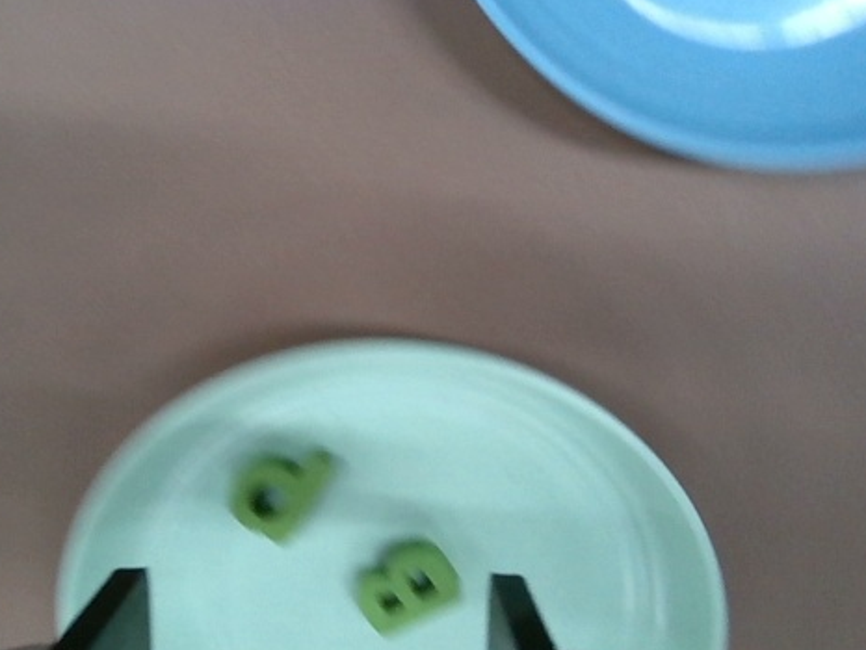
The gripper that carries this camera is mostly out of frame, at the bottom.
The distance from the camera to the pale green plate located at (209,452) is 216 mm.
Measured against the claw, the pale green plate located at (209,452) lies left.
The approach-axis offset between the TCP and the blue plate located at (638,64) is 24 mm.
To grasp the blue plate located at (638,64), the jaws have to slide right.
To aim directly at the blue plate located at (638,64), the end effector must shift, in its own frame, up.
